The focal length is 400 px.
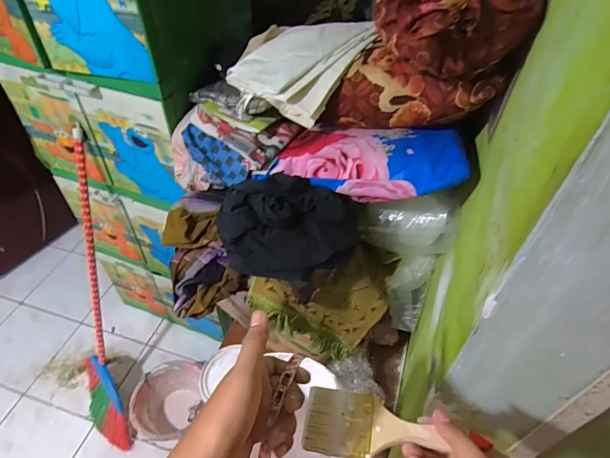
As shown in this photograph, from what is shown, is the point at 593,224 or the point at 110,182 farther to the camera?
the point at 110,182

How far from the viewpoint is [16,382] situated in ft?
4.973

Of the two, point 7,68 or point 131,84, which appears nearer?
point 131,84

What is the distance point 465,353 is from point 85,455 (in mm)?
1371

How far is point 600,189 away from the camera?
0.995ft

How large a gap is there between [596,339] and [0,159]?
6.779 ft

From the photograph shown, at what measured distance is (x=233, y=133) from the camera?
0.810 meters

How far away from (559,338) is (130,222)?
44.95 inches

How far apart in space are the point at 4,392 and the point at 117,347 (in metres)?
0.400

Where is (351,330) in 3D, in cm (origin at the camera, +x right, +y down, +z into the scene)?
(10.7, 23.6, 93.9)

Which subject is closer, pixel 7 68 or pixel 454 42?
pixel 454 42

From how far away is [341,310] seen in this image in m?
0.908

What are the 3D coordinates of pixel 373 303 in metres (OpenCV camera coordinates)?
(0.158, 0.171, 0.932)

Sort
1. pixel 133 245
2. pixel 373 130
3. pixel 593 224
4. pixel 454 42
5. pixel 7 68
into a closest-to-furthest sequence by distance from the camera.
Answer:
pixel 593 224 < pixel 454 42 < pixel 373 130 < pixel 7 68 < pixel 133 245

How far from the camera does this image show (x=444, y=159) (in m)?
0.697

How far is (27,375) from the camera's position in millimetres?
1525

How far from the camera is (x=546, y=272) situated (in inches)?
14.81

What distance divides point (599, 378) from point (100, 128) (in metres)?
1.086

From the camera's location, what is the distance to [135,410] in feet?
4.292

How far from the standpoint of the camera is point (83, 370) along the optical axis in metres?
1.551

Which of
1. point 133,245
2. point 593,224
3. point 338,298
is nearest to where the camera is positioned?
point 593,224

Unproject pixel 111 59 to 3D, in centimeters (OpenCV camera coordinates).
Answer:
(-38.8, -34.0, 81.1)

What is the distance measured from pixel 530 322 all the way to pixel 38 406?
167.0cm
